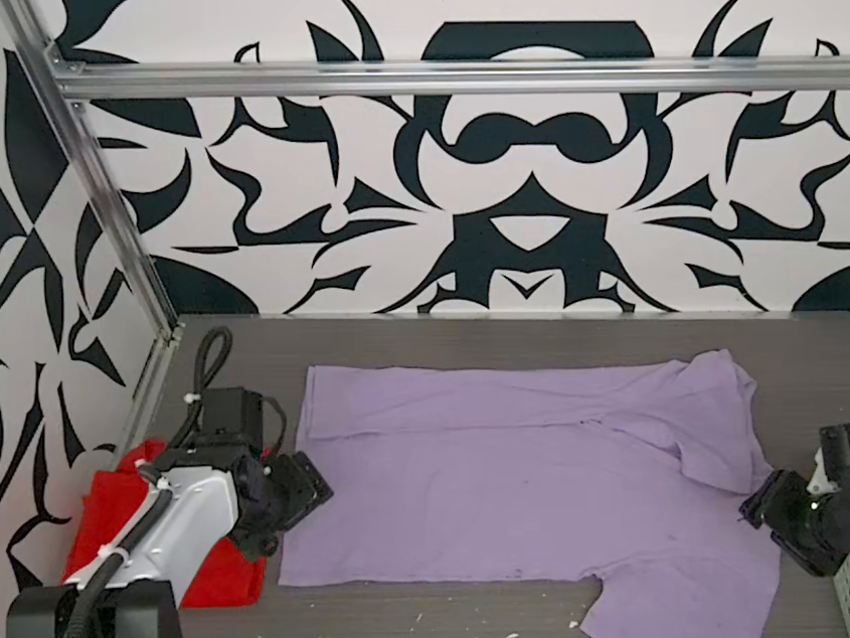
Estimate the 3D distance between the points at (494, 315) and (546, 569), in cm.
48.1
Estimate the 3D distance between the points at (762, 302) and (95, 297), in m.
1.030
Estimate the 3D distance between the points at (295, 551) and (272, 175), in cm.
52.7
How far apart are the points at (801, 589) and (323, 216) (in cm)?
83.3
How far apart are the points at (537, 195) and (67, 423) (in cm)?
72.0
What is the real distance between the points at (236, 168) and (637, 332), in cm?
66.7
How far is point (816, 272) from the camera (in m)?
1.218
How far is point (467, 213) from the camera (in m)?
1.129
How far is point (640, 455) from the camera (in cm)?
106.1
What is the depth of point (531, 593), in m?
0.941
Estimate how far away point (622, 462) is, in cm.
106.0
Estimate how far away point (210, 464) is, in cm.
64.6
